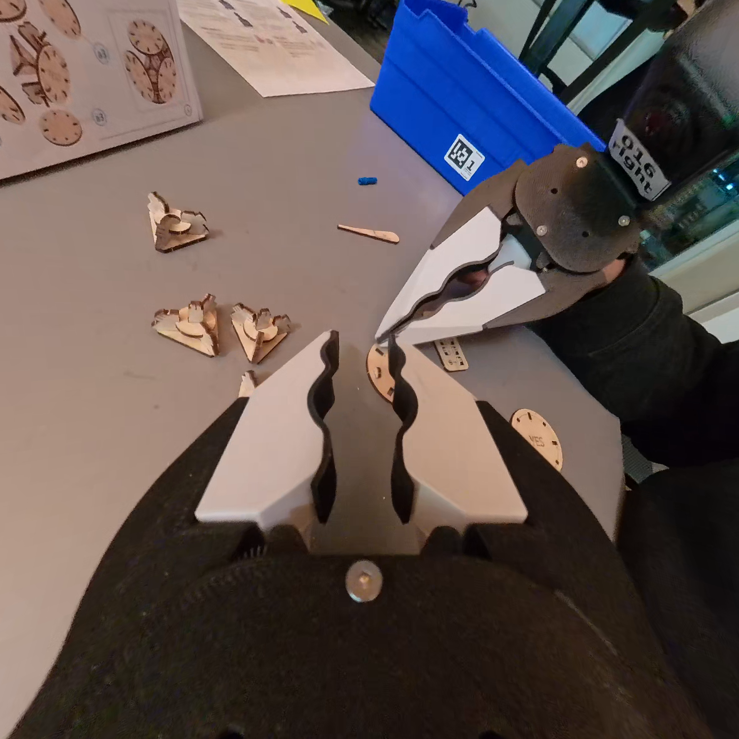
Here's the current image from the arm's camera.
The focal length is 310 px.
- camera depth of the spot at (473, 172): 0.37 m
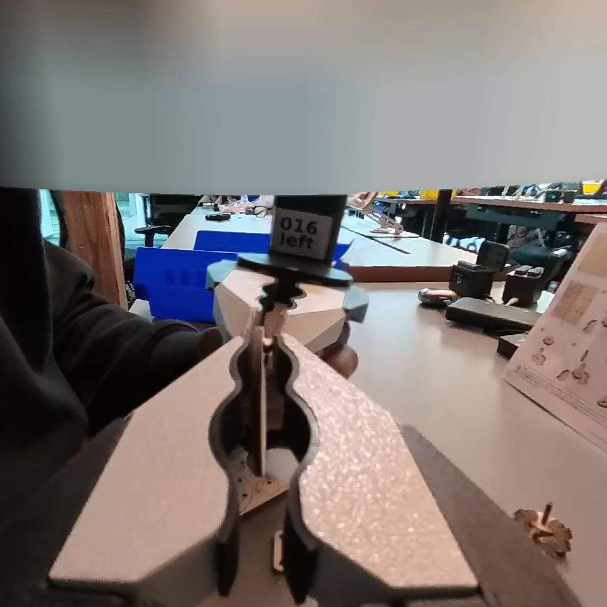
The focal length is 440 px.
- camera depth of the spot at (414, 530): 0.07 m
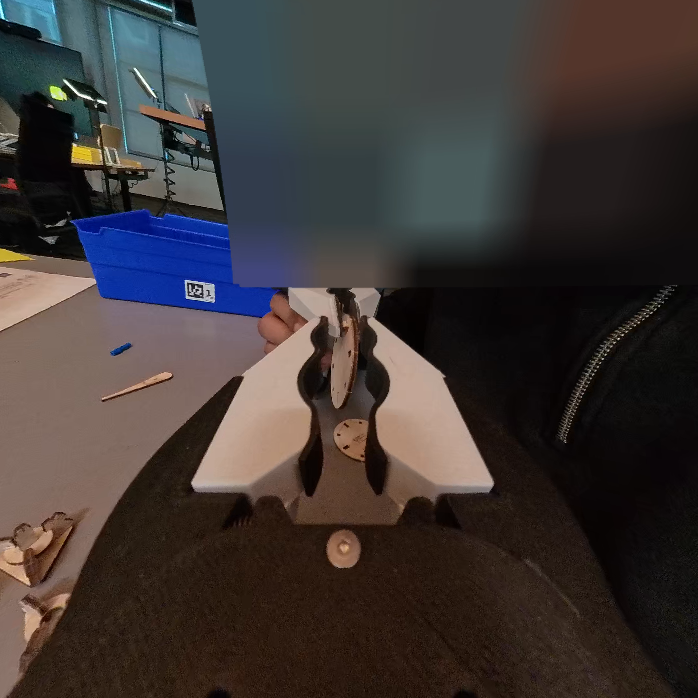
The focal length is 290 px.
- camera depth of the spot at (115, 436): 0.23 m
